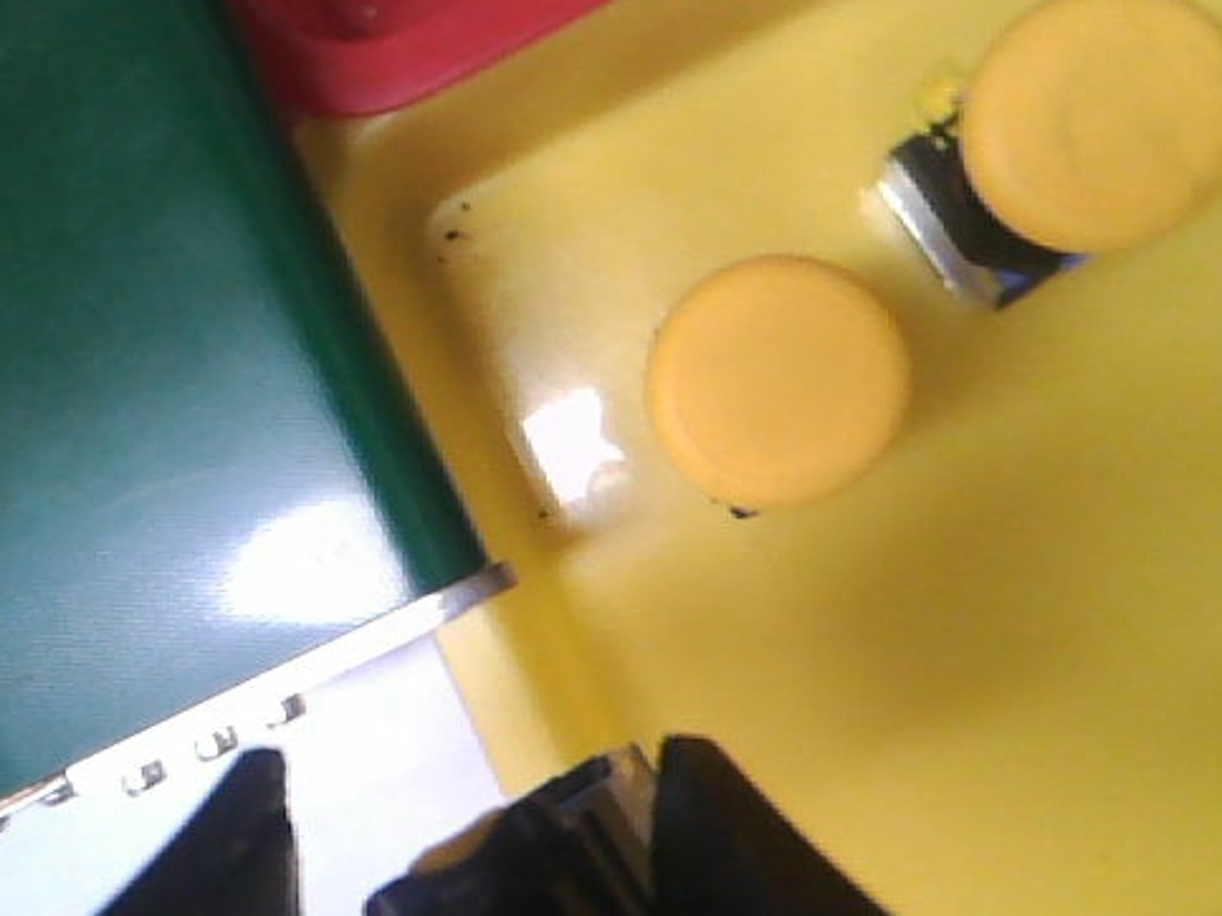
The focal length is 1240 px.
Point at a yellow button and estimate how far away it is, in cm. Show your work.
Position in the image: (1104, 115)
Opposite edges: (1024, 15), (1185, 216)
Size in pixels = √((1185 − 1024)² + (216 − 15)²) = 258 px
Physical size ≈ 3.6 cm
Distance from the camera = focal length × physical size / size in pixels = 1240 × 3.6 / 258 = 17.3 cm
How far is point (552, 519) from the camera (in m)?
0.265
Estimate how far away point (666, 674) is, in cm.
26.3
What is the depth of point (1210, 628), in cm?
24.5
